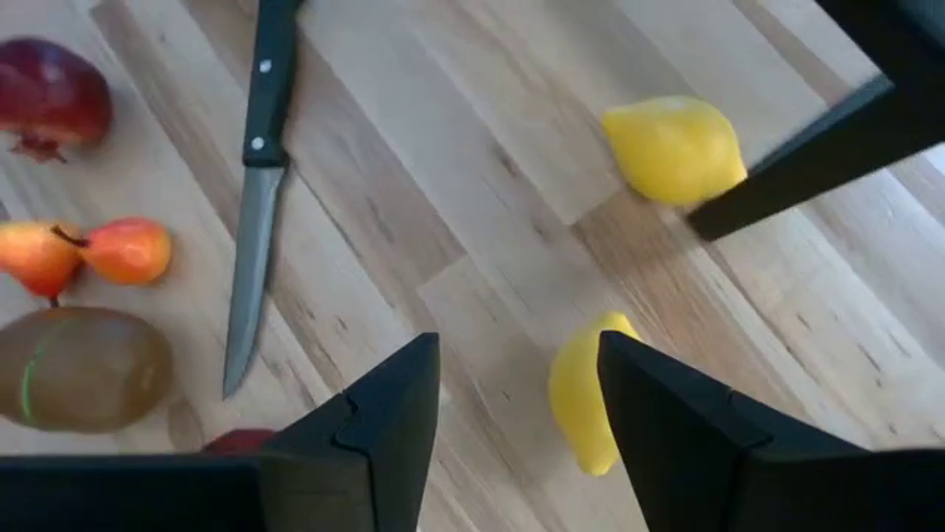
Relative to the jaws, the side-to-side position of the knife is 0.11 m left.
In the pointing direction, the distance still to close between the jaws and the yellow lemon seen at [671, 133] is 0.10 m.
To face the yellow lemon seen at [671, 133] head-on, the hand should translate 0.06 m right and 0.04 m up.
In the gripper frame, the vertical correction needed to align with the knife is 0.07 m up.
